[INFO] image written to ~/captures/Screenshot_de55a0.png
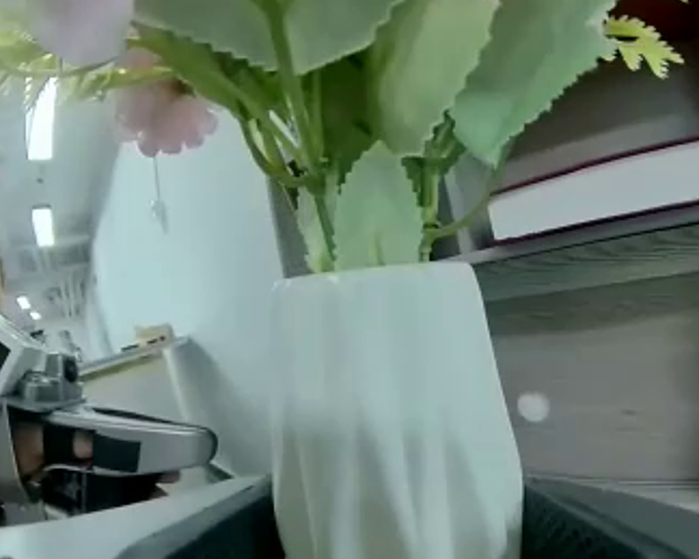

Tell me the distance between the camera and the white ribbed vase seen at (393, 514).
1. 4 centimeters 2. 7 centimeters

2

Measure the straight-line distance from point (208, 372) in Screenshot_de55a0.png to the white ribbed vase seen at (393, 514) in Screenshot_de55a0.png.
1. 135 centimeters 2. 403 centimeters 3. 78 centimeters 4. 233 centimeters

1

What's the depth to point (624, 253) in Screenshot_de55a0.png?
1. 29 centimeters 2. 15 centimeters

1

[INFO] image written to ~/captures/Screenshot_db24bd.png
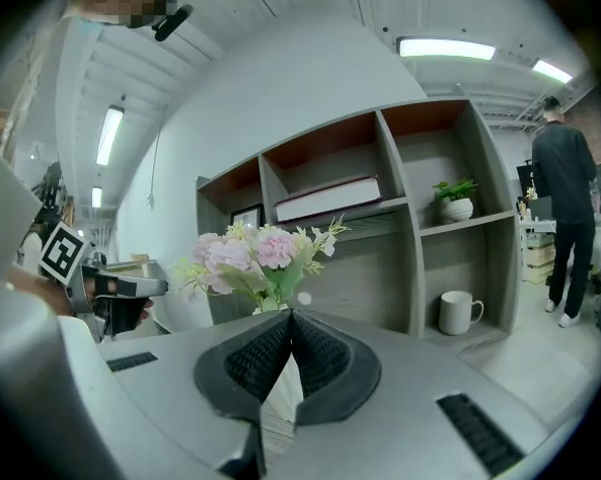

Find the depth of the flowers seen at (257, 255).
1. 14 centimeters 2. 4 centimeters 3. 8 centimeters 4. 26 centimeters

1

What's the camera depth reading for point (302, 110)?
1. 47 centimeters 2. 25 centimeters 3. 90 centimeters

1

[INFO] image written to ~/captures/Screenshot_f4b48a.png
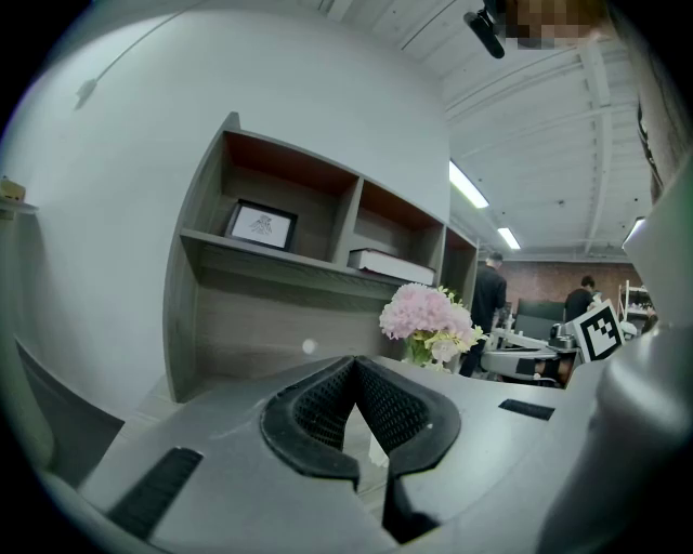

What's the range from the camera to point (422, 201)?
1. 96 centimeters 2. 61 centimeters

2

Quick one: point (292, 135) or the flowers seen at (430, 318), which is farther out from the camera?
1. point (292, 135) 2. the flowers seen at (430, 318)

1

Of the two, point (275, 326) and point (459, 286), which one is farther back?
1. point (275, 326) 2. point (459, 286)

2

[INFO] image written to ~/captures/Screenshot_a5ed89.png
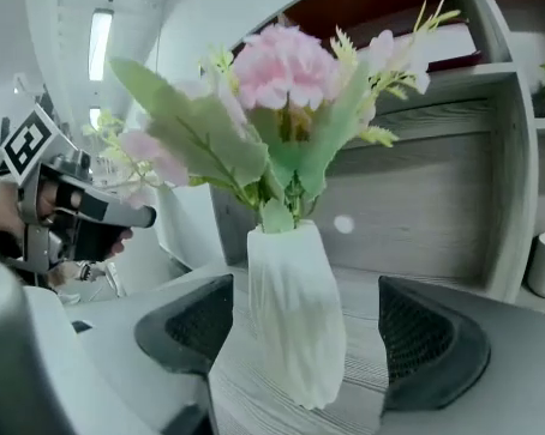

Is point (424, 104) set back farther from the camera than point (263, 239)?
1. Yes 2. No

1

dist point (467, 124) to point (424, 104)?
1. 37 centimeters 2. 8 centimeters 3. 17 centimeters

2

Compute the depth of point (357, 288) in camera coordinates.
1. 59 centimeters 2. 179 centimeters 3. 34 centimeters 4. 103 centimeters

3

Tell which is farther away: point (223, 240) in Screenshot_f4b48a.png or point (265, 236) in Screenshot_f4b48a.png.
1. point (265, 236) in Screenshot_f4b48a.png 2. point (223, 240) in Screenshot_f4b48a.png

1

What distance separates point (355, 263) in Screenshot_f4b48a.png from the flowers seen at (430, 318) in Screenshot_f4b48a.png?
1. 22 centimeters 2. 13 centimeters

1

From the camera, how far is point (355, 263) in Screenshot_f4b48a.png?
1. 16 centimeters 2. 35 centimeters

2

